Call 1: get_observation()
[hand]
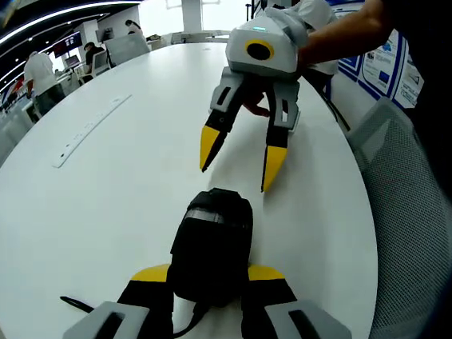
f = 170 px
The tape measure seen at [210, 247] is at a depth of 81 mm.
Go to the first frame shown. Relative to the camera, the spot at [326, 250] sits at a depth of 158 mm.
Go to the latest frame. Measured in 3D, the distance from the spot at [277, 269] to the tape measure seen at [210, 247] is 109 mm.
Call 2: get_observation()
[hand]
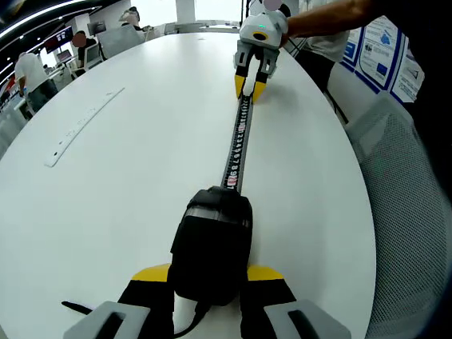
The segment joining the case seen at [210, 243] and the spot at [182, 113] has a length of 261 mm.
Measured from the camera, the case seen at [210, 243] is 85 mm away.
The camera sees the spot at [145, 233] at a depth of 157 mm.
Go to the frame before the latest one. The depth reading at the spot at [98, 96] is 442 mm.
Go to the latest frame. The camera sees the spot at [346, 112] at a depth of 1782 mm.
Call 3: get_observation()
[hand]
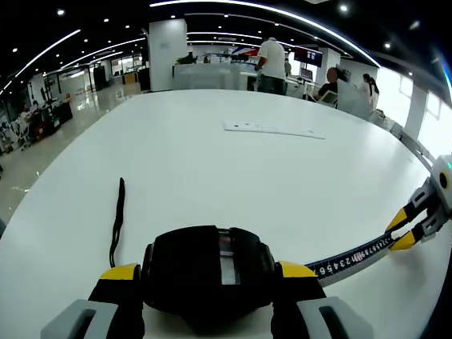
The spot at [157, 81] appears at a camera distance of 4383 mm.
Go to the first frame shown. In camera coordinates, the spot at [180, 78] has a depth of 488 mm.
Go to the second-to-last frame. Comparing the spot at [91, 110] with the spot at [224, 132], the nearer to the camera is the spot at [224, 132].
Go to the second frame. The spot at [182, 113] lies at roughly 291 mm from the camera.
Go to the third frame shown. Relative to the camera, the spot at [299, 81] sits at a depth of 3352 mm.
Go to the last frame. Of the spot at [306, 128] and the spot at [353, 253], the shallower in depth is the spot at [353, 253].
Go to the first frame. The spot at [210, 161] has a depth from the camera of 202 mm.
